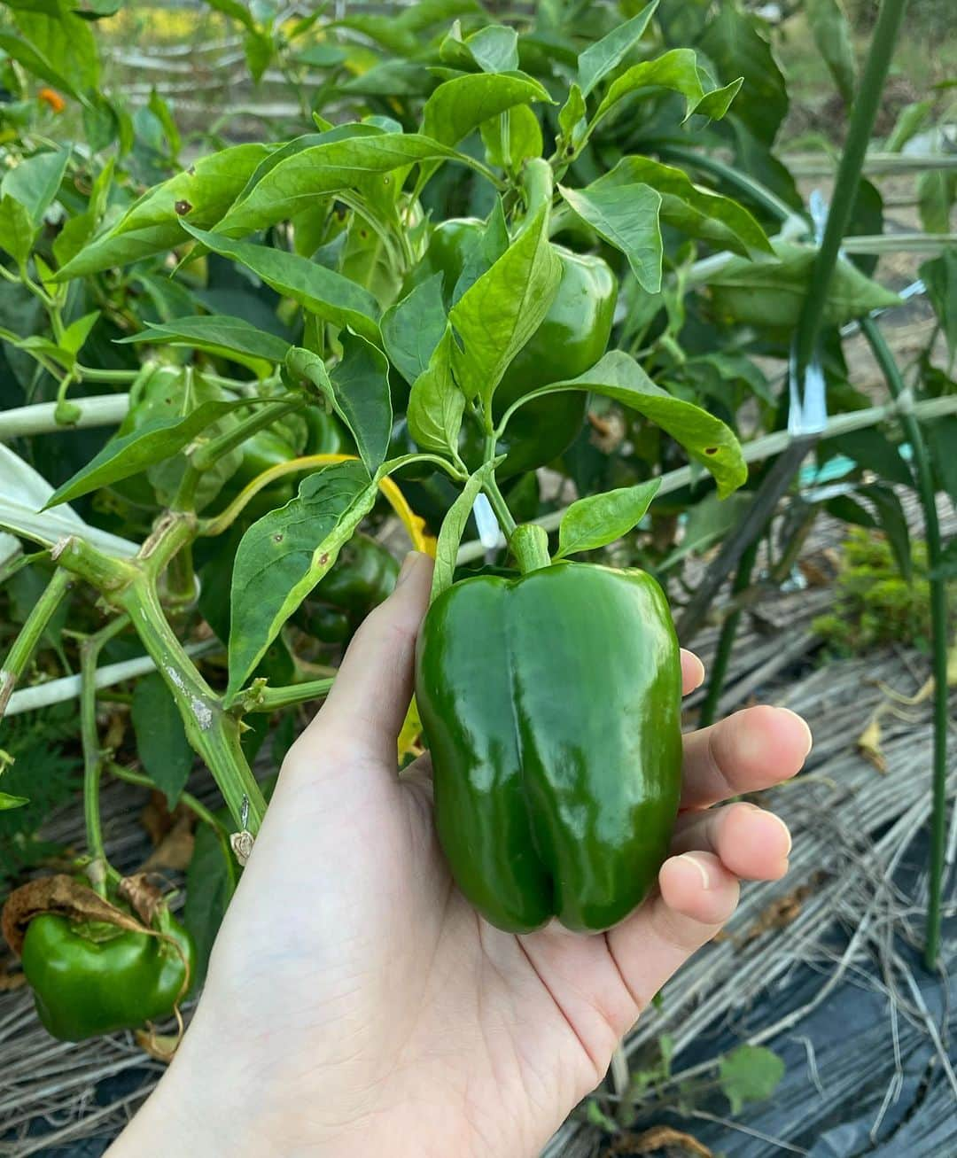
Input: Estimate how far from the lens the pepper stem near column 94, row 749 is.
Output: around 20.6 inches
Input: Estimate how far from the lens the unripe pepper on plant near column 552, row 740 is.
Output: around 16.8 inches
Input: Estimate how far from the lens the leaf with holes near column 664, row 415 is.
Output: around 17.6 inches
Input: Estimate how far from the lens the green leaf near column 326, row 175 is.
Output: around 16.5 inches
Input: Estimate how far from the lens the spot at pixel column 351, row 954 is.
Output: around 17.5 inches
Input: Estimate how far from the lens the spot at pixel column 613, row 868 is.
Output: around 17.0 inches
